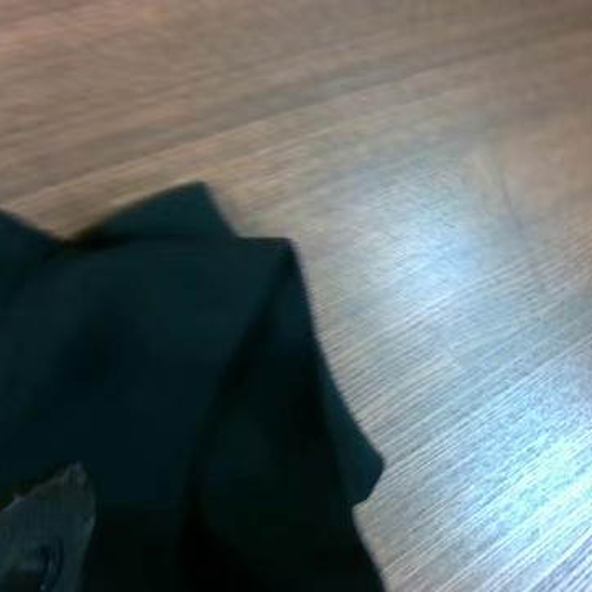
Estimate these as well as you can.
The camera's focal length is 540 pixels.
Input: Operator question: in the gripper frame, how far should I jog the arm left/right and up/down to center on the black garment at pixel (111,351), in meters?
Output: left by 0.091, down by 0.034
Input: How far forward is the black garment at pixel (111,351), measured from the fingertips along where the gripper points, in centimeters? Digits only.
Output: 10.0
